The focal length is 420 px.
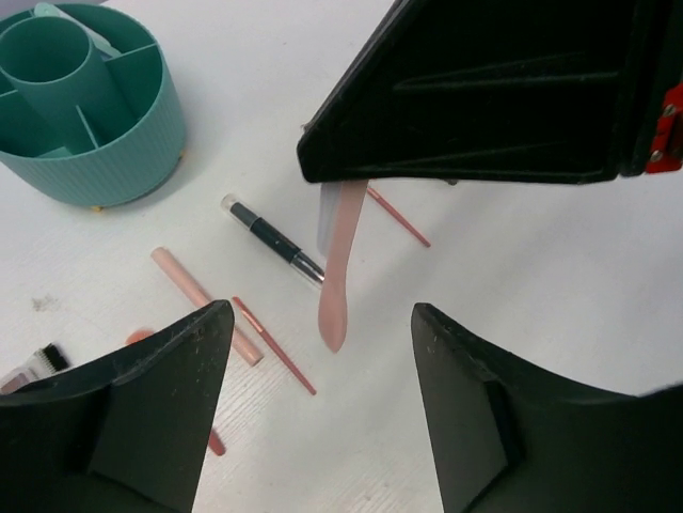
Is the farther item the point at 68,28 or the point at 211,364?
the point at 68,28

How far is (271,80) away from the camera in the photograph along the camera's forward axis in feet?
1.45

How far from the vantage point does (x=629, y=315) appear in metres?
0.39

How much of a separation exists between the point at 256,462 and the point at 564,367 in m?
0.28

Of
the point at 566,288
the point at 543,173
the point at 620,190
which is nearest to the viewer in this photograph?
the point at 543,173

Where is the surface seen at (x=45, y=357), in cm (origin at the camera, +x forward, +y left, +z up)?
(32.5, 23.0, -7.4)

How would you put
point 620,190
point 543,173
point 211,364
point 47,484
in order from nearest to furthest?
point 47,484 < point 543,173 < point 211,364 < point 620,190

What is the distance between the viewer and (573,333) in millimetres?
380

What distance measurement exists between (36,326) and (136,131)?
179 millimetres

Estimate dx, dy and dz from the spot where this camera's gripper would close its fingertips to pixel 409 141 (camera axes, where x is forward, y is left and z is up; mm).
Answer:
(-41, -24, 49)

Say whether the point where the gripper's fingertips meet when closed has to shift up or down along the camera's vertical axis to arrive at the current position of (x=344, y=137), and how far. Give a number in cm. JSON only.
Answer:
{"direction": "up", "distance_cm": 5.0}

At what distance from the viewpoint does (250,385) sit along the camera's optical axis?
0.34m

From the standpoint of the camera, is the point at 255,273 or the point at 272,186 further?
the point at 272,186

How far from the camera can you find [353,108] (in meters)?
0.11

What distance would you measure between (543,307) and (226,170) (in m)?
0.33

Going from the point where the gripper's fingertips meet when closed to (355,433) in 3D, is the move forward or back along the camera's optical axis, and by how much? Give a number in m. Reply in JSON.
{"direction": "forward", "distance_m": 0.182}

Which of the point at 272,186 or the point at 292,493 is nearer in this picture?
the point at 292,493

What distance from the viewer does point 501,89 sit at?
3.77 inches

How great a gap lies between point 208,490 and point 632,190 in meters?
0.50

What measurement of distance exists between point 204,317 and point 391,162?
0.231 feet

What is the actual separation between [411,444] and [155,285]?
250 millimetres

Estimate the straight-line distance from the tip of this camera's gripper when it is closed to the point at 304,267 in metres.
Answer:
0.22

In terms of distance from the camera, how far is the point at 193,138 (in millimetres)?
408

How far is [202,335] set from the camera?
12.0 centimetres

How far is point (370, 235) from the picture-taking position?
15.40 inches

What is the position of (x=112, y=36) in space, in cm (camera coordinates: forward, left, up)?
(34.7, 18.9, 19.1)

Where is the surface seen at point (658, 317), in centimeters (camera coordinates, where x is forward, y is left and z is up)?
(39.4, -30.8, -5.2)
